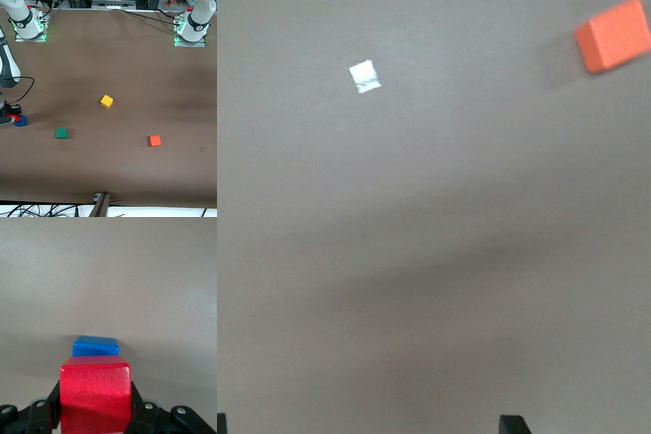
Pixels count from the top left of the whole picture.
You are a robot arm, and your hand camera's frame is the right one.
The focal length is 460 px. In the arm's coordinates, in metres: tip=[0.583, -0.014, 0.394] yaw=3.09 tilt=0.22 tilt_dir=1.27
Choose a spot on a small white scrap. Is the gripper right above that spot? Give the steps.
Small white scrap: pixel (364, 76)
Spot straight below the gripper: (403, 201)
Gap right in the picture ~ -0.042 m
Gap up in the picture ~ 0.142 m
Picture right, in the arm's axes = (cos(yaw), sin(yaw)) = (cos(3.09), sin(3.09)) = (-0.999, 0.052)
Picture up, in the arm's axes = (-sin(yaw), cos(yaw)) = (-0.052, -0.999)
Move = gap right * picture right + gap up * picture up = -0.042 * (-0.999, 0.052) + 0.142 * (-0.052, -0.999) = (0.035, -0.144) m
New position = tip + move = (0.583, -0.014) + (0.035, -0.144) = (0.618, -0.158) m
Distance to move = sqrt(0.035**2 + (-0.144)**2) = 0.148 m
Lined up (within 0.02 m)? 0.148 >= 0.02, so no
